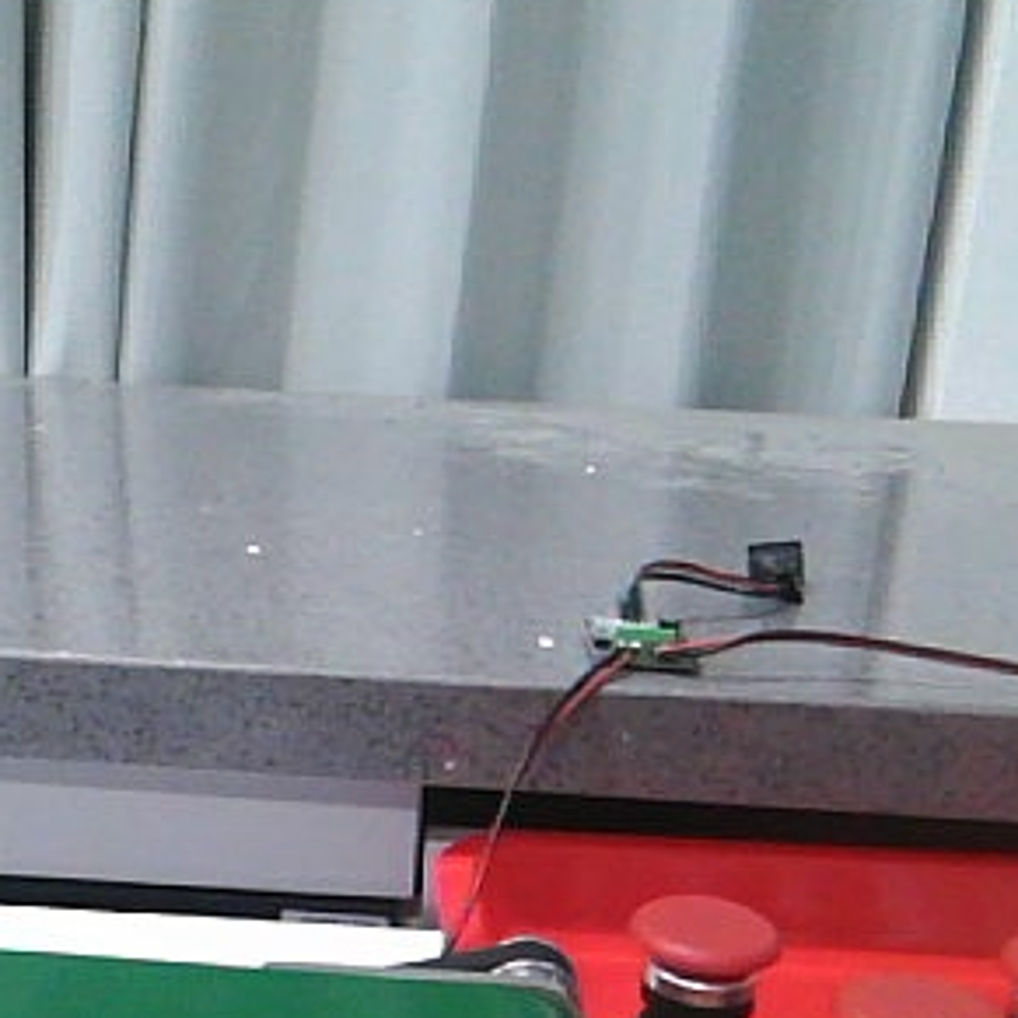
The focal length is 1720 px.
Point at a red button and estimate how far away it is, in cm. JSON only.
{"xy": [718, 942], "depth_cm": 43.8}
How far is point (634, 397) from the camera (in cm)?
113.7
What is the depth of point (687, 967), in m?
0.435
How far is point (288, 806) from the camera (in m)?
0.602
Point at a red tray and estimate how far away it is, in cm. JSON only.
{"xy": [928, 911], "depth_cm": 59.3}
